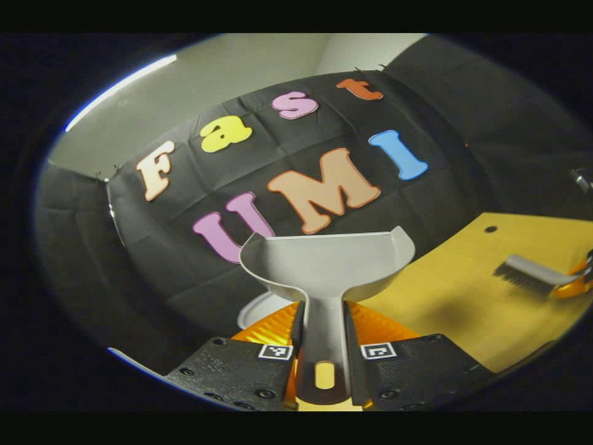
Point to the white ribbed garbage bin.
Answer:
(257,308)

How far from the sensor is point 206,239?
0.621 meters

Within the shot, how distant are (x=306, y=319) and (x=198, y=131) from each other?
0.766 metres

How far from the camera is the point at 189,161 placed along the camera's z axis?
611 mm

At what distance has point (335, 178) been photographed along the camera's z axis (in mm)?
626

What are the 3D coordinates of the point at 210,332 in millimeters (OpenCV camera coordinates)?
(-399, 537, 682)

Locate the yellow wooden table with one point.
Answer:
(467, 296)

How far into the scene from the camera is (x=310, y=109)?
1.968 feet

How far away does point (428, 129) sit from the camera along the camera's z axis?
0.628 meters

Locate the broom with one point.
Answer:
[525, 271]

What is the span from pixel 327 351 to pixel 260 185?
59.5 cm

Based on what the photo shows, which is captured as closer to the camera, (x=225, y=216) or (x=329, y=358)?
(x=329, y=358)

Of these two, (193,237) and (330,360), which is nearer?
(330,360)

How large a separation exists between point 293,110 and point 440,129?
2.196ft

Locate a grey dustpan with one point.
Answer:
(328,262)

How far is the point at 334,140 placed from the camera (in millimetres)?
619

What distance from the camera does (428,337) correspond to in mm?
58

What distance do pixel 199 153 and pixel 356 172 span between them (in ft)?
1.843

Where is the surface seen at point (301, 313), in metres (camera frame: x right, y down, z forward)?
(0.002, 0.064, 0.110)

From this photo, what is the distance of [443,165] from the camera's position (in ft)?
2.091

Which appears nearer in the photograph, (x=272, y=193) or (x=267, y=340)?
(x=267, y=340)
